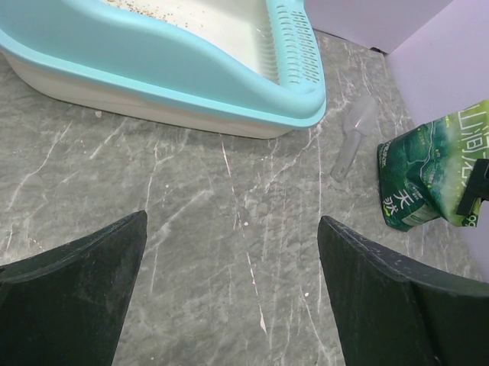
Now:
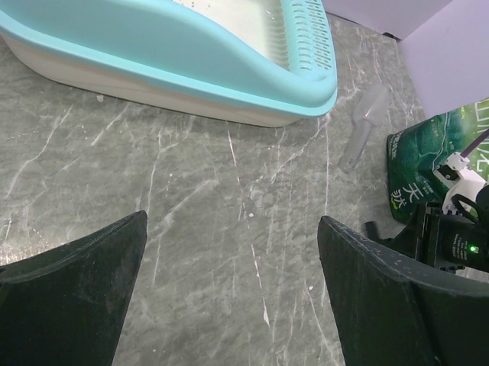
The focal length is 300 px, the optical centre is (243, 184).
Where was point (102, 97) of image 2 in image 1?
[100, 113]
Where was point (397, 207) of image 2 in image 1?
[389, 214]
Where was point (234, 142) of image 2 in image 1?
[228, 154]
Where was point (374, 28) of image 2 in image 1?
[362, 43]
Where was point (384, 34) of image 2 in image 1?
[371, 49]
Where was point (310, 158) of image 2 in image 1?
[303, 168]
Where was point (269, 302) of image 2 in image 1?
[265, 309]
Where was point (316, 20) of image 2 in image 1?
[304, 37]
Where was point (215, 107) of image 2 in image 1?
[208, 121]
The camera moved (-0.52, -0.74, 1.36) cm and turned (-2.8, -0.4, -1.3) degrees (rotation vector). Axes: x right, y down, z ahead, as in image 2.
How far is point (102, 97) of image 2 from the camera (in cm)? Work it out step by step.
Same point in image 1: (100, 113)
Lens distortion: small
Without the rotation = (100, 113) rotated by (2.8, 0.4, 1.3) degrees = (103, 94)
Parallax in y = 94 − 97 = -3 px, too small to triangulate
Depth by eye ≈ 38.9 cm
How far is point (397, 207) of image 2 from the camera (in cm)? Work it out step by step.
Same point in image 1: (389, 214)
Lens distortion: small
Without the rotation = (389, 214) rotated by (2.8, 0.4, 1.3) degrees = (390, 203)
Parallax in x = 390 − 397 = -7 px, too small to triangulate
Depth by eye ≈ 57.7 cm
